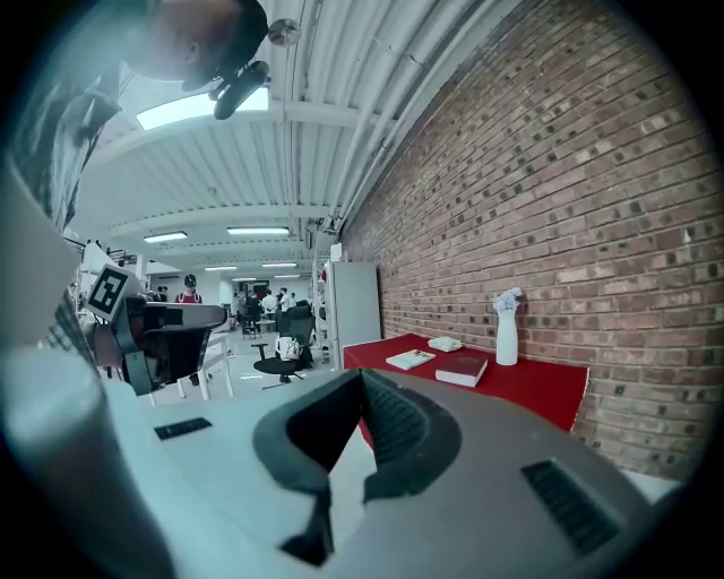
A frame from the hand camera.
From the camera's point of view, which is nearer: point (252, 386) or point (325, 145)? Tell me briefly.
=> I'd say point (325, 145).
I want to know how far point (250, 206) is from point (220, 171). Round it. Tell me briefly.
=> About 1.0 metres, straight-line.
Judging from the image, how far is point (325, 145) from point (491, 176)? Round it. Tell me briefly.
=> Just about 1.9 metres.
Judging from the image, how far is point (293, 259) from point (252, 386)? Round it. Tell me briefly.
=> I get 3.1 metres.
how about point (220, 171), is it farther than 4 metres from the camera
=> No.
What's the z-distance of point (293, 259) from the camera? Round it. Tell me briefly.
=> About 4.2 metres from the camera.
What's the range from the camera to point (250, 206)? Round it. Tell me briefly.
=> Close to 2.6 metres.
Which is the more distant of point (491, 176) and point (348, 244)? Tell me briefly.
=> Point (348, 244) is further.
